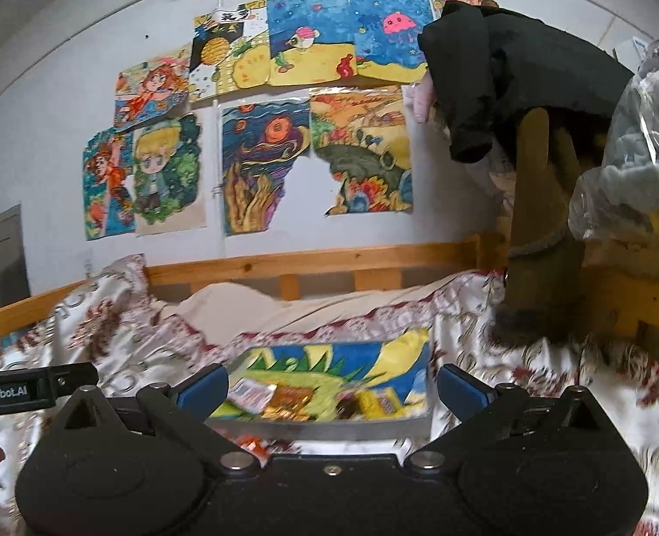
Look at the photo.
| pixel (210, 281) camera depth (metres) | 0.837 |
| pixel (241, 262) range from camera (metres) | 0.827 |
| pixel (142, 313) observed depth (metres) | 0.691 |
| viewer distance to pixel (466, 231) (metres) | 0.841 |
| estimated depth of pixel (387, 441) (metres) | 0.344 |
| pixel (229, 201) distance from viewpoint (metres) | 0.867 |
